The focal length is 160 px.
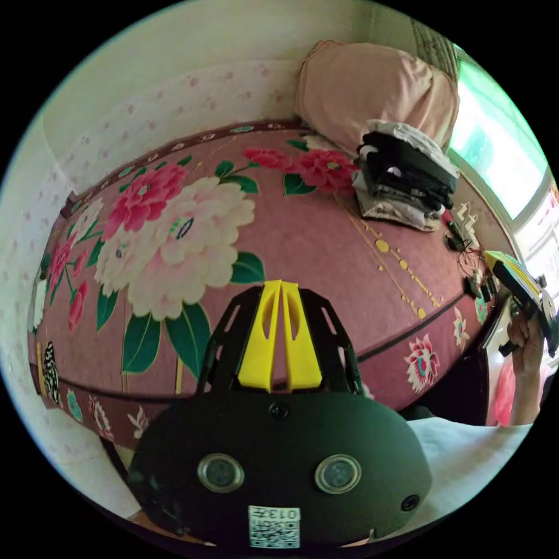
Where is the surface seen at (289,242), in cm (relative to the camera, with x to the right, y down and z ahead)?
(2.9, -11.1, 48.3)

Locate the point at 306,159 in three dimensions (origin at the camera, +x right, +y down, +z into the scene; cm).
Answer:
(13.8, -62.3, 72.5)

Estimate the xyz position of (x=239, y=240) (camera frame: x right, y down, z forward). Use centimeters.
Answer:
(-12.1, -11.8, 48.3)

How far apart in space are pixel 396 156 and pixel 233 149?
862 mm

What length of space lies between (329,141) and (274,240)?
3.145 ft

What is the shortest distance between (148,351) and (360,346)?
55.0cm

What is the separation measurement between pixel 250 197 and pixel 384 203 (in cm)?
48.4

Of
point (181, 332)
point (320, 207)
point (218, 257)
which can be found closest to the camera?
point (181, 332)

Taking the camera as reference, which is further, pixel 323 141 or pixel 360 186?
pixel 323 141

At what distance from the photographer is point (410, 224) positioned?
0.503 m

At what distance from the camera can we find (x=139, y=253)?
0.467m

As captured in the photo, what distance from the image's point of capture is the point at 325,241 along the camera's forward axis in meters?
0.487

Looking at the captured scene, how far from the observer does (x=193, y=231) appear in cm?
50.3

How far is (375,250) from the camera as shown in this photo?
477 mm

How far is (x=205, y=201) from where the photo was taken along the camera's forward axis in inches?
22.41

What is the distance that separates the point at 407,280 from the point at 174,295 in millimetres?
702

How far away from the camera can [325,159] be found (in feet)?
2.414

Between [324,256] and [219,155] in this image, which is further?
[219,155]

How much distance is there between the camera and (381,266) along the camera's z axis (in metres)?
0.453

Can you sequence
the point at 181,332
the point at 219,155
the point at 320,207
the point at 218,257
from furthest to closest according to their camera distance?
the point at 219,155
the point at 320,207
the point at 218,257
the point at 181,332

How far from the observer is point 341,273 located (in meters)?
0.440

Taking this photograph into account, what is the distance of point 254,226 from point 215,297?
25.4cm

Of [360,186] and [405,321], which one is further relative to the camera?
[360,186]
